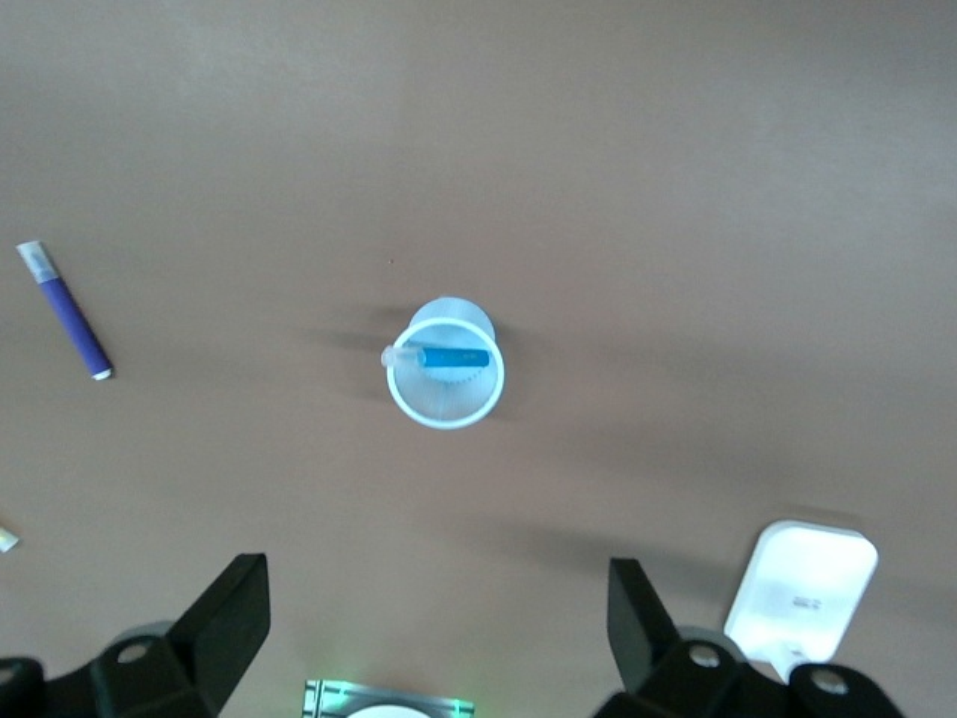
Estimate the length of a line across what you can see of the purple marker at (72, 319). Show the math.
Actual size ≈ 13.2 cm
Endpoints: (27, 243), (106, 377)
Apparent size = √((106 - 27)² + (377 - 243)²) = 156 px
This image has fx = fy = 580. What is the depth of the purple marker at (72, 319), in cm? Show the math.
Depth = focal length · actual size / apparent size = 580 · 13.2 / 156 = 49.1 cm
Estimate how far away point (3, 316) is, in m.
0.525
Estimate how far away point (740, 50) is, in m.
0.462
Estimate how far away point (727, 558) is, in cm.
60.7
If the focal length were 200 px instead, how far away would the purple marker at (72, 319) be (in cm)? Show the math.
Depth = focal length · actual size / apparent size = 200 · 13.2 / 156 = 16.9 cm
